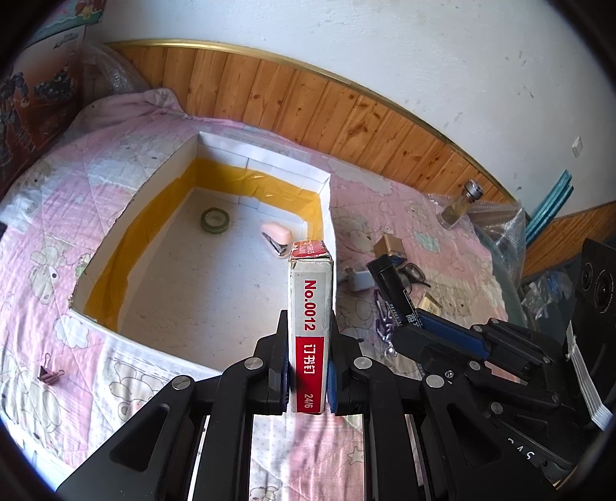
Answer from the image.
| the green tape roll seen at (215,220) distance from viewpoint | 36.4 cm |
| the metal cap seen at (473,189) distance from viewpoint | 58.0 cm |
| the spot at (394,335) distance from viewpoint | 11.8 cm |
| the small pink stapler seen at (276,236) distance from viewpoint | 35.6 cm |
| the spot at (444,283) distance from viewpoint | 50.9 cm |
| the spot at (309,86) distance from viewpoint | 50.4 cm |
